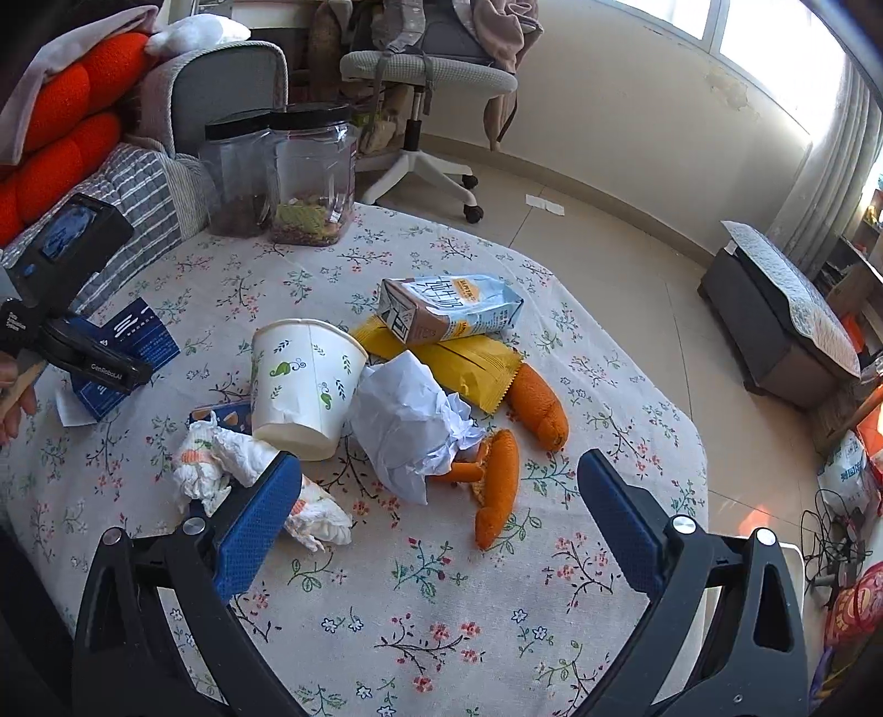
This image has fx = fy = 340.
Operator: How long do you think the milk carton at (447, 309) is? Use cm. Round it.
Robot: 13
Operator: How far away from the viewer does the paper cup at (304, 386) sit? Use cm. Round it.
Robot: 19
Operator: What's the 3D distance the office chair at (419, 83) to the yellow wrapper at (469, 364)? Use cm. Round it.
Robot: 78
